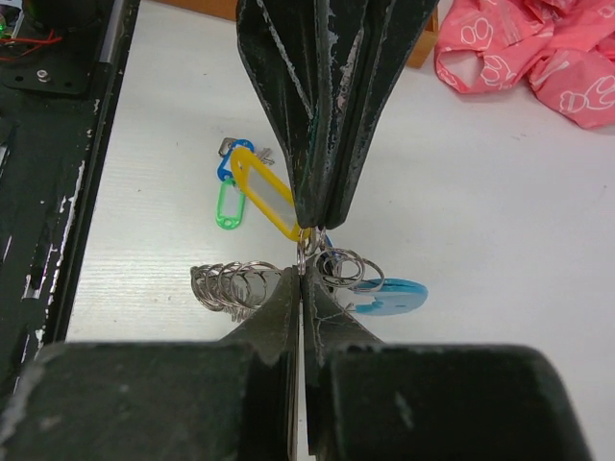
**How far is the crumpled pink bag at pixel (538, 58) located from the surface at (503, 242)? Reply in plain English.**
Looks like 26.0 cm.

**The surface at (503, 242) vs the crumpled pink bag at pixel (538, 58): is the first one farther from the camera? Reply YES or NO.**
NO

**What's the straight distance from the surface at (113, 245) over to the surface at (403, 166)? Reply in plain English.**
28.4 cm

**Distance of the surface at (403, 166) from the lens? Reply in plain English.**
I'd say 39.4 cm.

